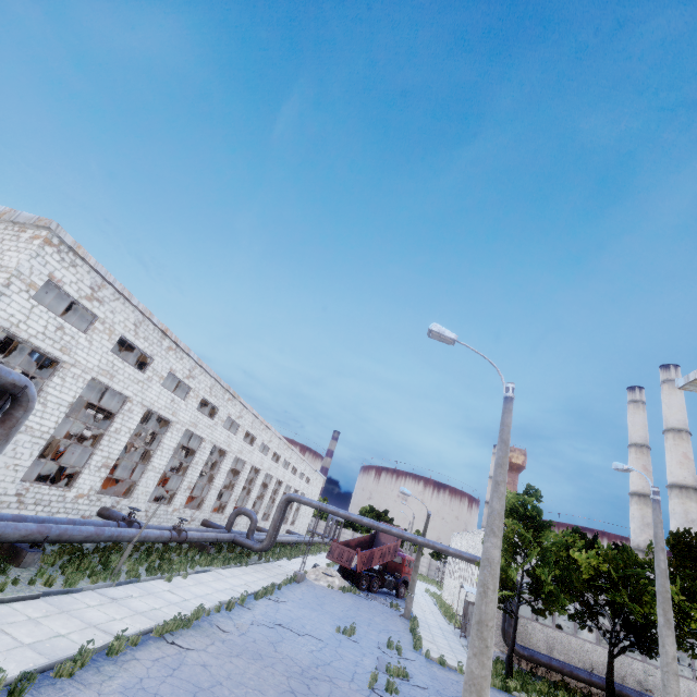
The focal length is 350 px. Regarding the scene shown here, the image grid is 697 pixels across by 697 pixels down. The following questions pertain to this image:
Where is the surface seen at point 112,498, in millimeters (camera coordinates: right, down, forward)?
(-13637, 8661, 20156)

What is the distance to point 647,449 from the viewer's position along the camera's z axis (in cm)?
4447

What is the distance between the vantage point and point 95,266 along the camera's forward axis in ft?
52.5

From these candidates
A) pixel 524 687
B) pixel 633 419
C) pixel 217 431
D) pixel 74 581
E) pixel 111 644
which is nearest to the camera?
pixel 111 644

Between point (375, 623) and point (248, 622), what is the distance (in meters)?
10.4

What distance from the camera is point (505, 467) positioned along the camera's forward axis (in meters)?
8.24

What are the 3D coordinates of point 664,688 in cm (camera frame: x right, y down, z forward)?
(922, 992, 1016)

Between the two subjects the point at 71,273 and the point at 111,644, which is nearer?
the point at 111,644

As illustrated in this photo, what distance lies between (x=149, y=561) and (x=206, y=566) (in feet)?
13.3

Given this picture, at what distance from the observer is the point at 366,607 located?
24.5 m

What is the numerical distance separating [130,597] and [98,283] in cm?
1331

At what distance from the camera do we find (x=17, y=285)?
44.4 ft

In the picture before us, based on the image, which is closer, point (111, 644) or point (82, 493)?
point (111, 644)

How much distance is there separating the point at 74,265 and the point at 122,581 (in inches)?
517

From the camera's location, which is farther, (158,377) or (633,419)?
(633,419)

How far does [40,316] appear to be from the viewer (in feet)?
47.7

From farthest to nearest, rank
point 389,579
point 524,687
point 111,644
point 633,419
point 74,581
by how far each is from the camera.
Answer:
point 633,419 > point 389,579 > point 524,687 > point 74,581 > point 111,644

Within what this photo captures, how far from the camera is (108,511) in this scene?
19.3 meters

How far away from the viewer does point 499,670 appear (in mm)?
18938

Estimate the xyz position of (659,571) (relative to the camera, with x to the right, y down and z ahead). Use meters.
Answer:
(10.20, 7.30, 11.43)

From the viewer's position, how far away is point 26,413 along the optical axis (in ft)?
35.0

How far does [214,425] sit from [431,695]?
21933 mm

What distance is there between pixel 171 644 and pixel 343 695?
17.8 ft
